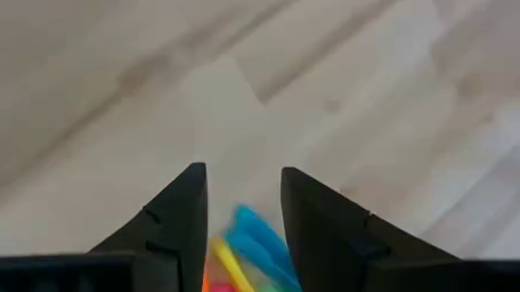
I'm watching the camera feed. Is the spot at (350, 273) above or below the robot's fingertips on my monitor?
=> Below.
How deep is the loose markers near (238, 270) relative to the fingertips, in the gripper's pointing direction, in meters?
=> 0.098 m.
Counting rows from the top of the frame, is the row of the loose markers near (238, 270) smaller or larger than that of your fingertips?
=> Larger.
